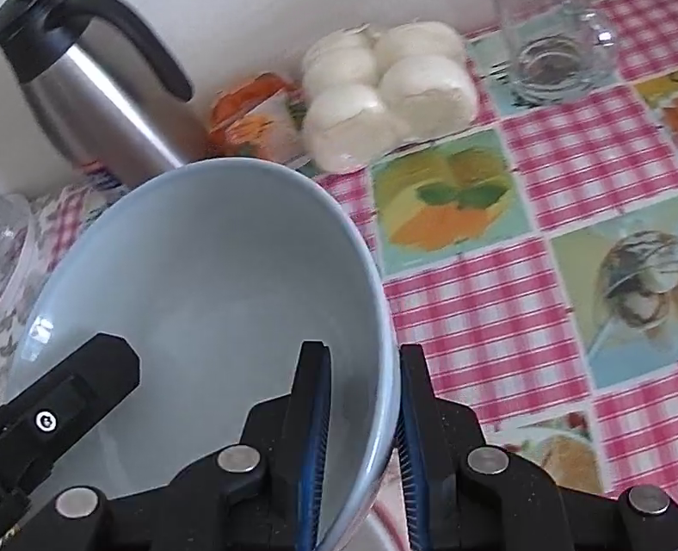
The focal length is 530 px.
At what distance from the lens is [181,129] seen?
0.476 m

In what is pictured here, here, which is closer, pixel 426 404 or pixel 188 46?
pixel 426 404

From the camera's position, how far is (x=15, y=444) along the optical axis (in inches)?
3.70

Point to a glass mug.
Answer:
(549,34)

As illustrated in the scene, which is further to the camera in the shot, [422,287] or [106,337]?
[422,287]

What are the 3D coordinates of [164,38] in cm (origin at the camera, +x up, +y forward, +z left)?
(25.6, 51.8, 19.4)

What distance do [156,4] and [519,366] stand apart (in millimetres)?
488

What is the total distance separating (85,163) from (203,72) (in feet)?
0.637

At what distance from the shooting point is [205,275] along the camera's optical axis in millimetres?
151

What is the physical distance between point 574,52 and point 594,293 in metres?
0.195

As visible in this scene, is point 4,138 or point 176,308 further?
point 4,138

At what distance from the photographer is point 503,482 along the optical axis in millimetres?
75

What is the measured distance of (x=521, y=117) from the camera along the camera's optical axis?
0.418 metres

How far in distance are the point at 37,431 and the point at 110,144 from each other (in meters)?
0.381

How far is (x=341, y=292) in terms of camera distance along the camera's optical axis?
127 mm

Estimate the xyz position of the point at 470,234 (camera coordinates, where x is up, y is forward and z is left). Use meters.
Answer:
(0.029, 0.381, -0.097)

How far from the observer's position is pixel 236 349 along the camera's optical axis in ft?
0.478

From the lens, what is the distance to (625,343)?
0.978 feet

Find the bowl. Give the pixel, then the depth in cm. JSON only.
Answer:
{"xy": [213, 293], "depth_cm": 15.1}
